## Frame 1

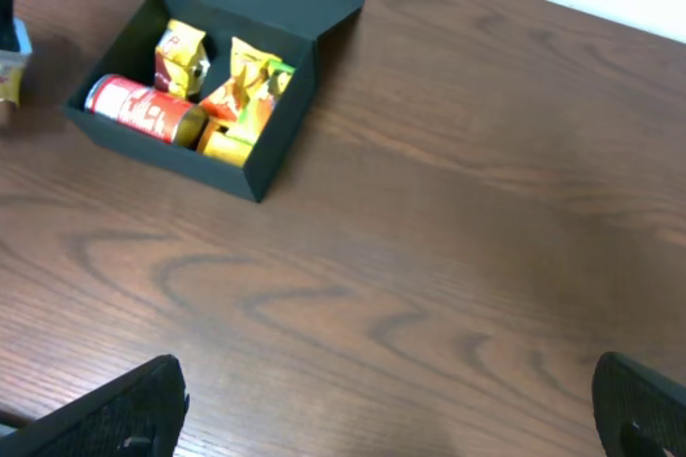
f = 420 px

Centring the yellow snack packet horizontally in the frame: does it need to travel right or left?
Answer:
right
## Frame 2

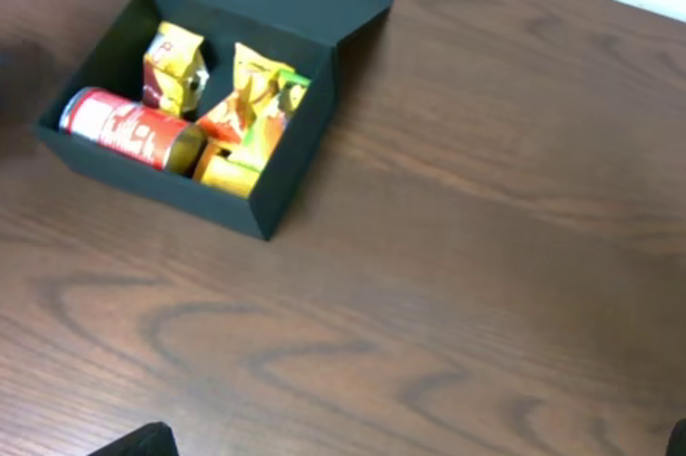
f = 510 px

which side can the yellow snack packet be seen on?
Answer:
left
